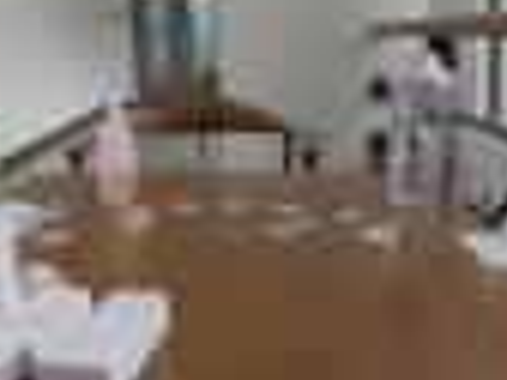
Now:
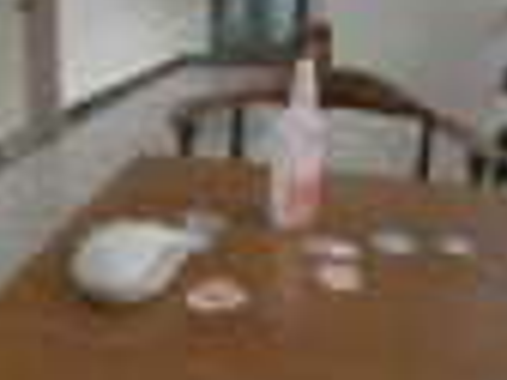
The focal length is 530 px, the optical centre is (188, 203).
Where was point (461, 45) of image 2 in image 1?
[326, 65]
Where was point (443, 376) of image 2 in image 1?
[176, 263]
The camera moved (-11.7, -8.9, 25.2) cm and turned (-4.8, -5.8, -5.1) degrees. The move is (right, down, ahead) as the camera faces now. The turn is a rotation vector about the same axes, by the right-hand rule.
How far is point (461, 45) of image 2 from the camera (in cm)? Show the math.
In image 1: (326, 65)
Lens distortion: too large to triangulate
Estimated depth ≈ 132.9 cm
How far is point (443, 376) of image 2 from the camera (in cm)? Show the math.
In image 1: (176, 263)
Lens distortion: too large to triangulate
Estimated depth ≈ 28.4 cm
